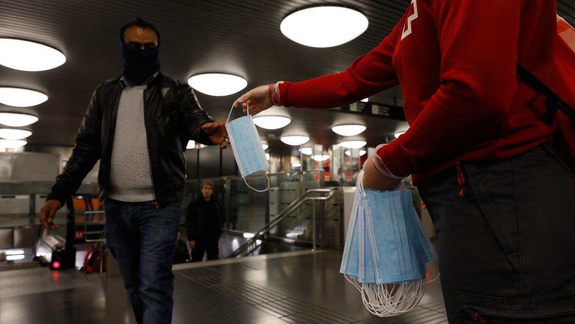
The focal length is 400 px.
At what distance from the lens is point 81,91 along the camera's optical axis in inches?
355

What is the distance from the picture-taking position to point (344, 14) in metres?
5.07

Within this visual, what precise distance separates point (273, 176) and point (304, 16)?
7.25 m

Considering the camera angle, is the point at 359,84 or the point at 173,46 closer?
the point at 359,84

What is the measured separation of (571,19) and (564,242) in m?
6.73

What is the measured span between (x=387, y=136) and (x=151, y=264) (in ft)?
47.2

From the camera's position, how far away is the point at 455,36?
2.25ft

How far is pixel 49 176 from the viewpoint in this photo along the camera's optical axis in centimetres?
1791

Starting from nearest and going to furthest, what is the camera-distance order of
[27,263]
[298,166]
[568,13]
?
[568,13]
[27,263]
[298,166]

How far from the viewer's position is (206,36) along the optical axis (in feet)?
20.2

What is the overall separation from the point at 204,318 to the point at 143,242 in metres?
1.67

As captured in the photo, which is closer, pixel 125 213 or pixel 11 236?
pixel 125 213

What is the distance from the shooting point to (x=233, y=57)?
23.4ft

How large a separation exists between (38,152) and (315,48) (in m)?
16.7

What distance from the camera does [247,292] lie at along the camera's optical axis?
4133mm

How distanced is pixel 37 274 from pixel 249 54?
4.69 metres

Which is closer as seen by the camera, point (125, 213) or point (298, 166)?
point (125, 213)

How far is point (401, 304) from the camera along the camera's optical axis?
958mm

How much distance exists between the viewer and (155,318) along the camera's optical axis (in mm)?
1797

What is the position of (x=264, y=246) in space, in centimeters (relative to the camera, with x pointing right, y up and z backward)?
(-60, -221, -1048)

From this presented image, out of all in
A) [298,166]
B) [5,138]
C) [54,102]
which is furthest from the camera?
[298,166]

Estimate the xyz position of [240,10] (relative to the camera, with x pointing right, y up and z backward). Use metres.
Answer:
(-0.62, 2.02, -5.33)

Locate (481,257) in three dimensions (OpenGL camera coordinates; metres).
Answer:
(0.36, -0.18, -0.74)
